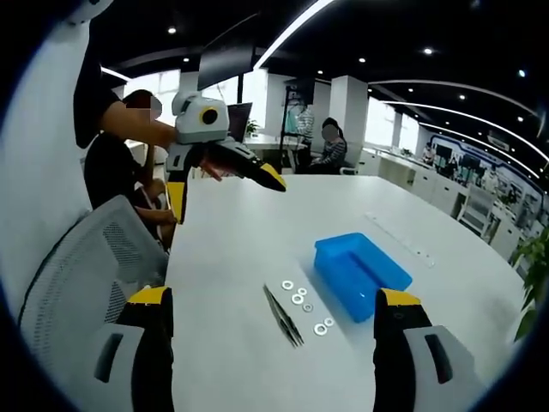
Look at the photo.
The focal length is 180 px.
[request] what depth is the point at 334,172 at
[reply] It's 219.1 cm away.
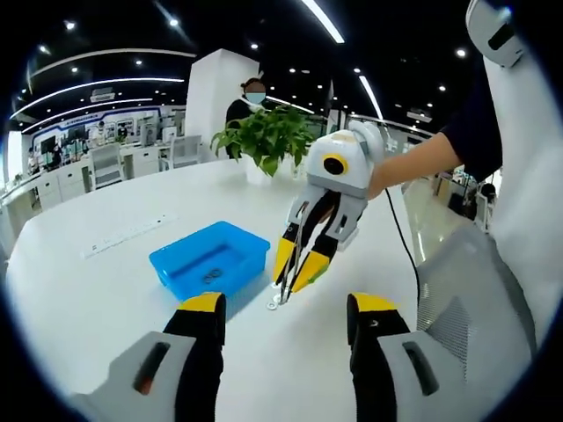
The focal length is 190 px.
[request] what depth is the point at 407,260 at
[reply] It's 36.4 cm away.
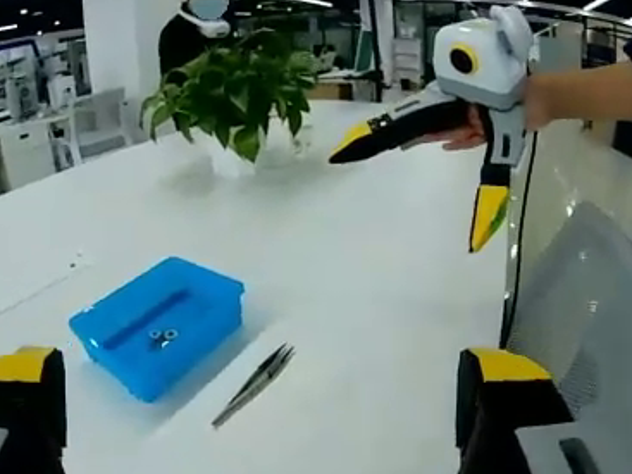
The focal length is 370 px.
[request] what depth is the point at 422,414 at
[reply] It's 29.8 cm away.
